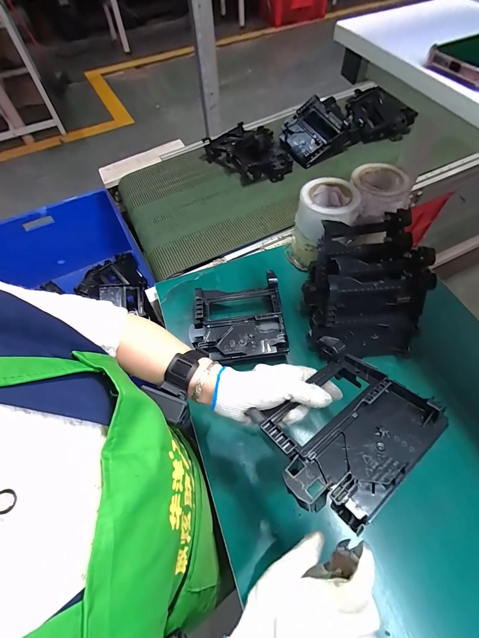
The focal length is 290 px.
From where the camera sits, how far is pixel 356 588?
0.914 feet

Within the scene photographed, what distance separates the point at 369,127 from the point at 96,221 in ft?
3.492

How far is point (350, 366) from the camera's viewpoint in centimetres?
40.4

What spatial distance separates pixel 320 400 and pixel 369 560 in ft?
0.528

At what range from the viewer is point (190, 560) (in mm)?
383

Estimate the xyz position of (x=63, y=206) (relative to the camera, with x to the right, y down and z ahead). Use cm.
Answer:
(-68.1, -43.5, 113.0)

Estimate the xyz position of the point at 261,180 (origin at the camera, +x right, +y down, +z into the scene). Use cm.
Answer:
(6.5, -41.5, 87.7)

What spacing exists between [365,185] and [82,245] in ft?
3.778

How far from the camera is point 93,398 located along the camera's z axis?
25.3 cm

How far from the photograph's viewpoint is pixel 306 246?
0.629m

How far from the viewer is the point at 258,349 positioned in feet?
1.767

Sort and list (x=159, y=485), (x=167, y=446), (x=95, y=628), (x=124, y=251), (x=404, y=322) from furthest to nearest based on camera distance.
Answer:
(x=124, y=251), (x=404, y=322), (x=167, y=446), (x=159, y=485), (x=95, y=628)

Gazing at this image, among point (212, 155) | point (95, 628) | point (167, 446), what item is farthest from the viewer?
point (212, 155)

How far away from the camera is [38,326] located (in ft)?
0.826

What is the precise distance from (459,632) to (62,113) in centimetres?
305.9

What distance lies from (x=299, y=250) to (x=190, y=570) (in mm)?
586

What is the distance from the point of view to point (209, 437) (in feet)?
1.659

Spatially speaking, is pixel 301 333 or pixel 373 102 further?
pixel 373 102

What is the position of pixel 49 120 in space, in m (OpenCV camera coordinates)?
(-1.416, -1.477, 2.174)

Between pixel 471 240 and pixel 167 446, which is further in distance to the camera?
pixel 471 240

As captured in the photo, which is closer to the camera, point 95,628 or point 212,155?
point 95,628

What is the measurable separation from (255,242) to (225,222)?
106mm

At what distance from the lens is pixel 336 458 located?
1.013 ft
